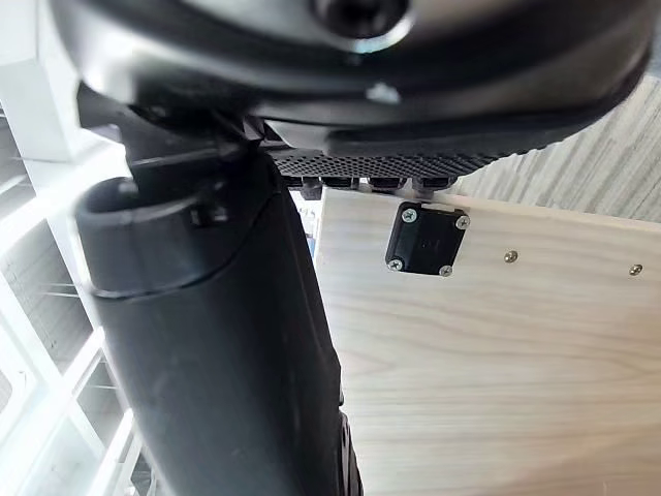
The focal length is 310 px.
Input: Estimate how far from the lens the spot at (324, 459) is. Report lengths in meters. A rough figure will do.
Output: 0.06
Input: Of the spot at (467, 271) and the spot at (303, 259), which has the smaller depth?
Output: spot at (303, 259)
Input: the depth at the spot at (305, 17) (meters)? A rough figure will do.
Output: 0.04
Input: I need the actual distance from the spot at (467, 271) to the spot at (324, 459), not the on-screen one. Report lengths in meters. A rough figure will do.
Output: 0.18
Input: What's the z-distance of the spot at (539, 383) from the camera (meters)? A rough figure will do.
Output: 0.27
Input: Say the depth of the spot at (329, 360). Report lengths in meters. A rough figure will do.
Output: 0.07
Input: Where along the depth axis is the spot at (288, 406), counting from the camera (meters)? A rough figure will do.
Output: 0.06
